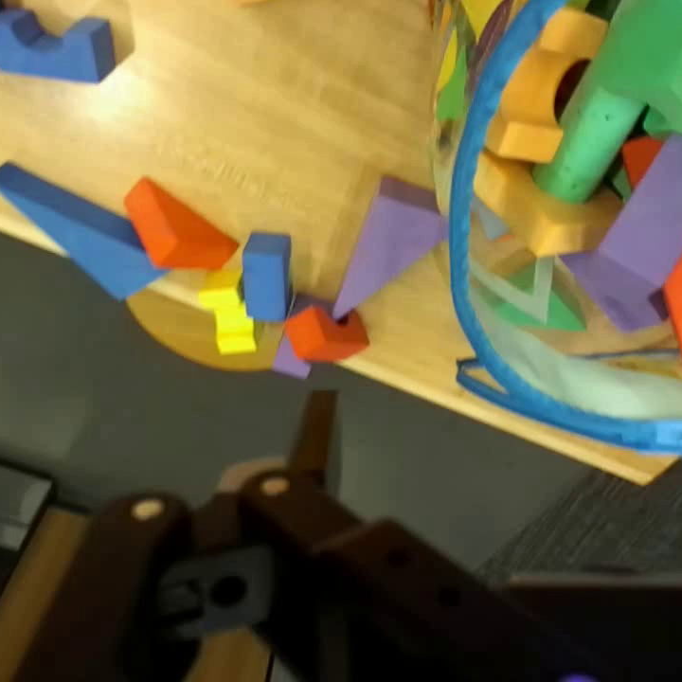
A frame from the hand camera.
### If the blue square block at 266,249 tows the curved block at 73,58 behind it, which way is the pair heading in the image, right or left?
right

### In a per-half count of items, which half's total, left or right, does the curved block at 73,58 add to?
left

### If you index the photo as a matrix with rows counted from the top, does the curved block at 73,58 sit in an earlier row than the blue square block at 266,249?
yes

